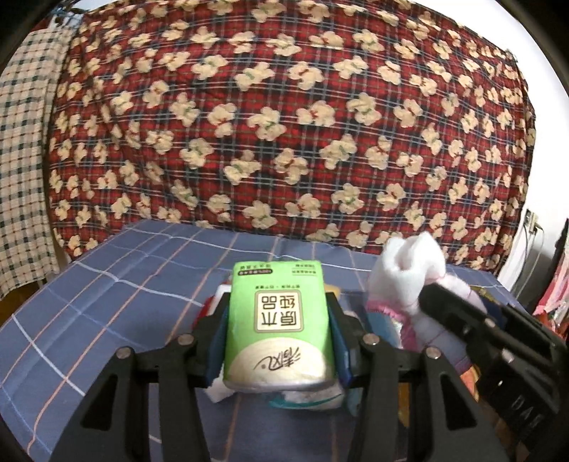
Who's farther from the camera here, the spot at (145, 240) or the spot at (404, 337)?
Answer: My answer is the spot at (145, 240).
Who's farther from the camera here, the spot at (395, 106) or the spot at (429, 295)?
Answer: My answer is the spot at (395, 106).
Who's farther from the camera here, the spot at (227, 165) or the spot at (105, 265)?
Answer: My answer is the spot at (227, 165).
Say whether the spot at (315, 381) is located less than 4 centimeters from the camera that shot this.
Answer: no
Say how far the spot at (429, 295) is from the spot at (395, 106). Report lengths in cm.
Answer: It comes to 44.5 centimeters.
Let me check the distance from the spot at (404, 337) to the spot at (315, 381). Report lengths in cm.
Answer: Estimated: 7.4 centimeters.
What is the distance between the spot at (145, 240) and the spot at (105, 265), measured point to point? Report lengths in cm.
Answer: That's roughly 12.0 centimeters.
